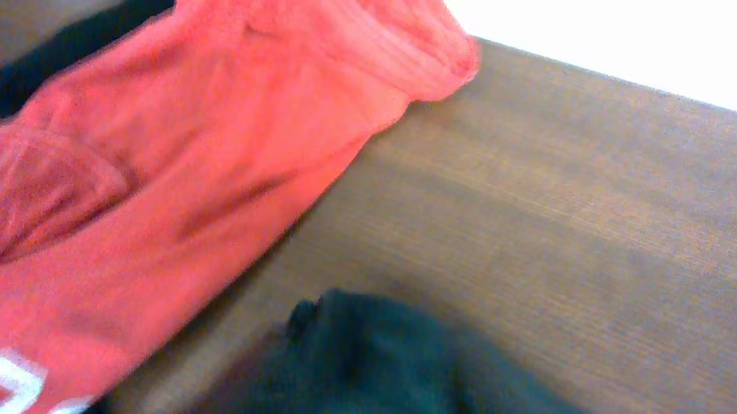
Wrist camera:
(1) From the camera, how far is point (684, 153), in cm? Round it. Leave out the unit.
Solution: 25
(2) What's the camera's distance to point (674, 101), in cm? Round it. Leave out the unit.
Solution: 28
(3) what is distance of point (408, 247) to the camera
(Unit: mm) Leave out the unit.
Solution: 209
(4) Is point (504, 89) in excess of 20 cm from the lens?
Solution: Yep.
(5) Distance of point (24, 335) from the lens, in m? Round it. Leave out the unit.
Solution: 0.15
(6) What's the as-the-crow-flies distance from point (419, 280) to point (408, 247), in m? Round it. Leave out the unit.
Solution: 0.02
